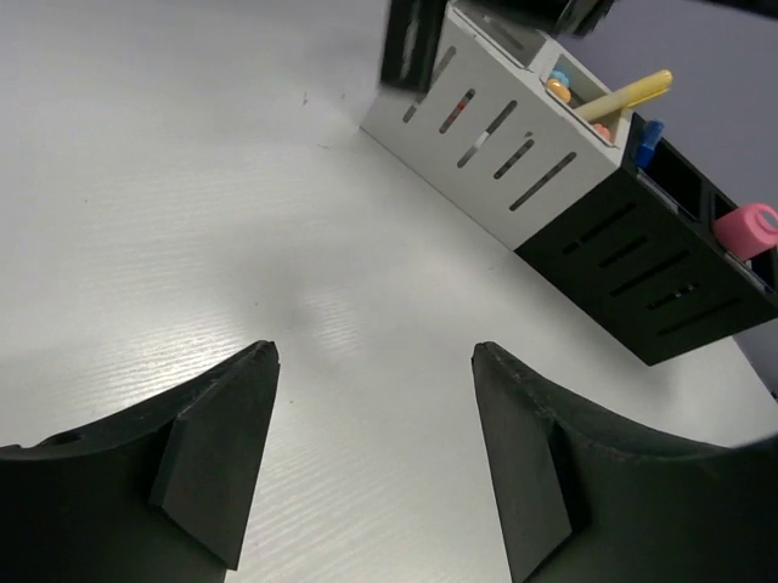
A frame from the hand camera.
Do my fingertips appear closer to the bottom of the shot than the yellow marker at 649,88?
yes
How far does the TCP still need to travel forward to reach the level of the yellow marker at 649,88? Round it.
30 cm
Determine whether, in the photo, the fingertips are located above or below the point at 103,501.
above
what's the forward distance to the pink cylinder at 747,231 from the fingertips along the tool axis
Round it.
21 cm
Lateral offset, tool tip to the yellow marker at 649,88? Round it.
22 cm right
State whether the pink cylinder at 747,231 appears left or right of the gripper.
right
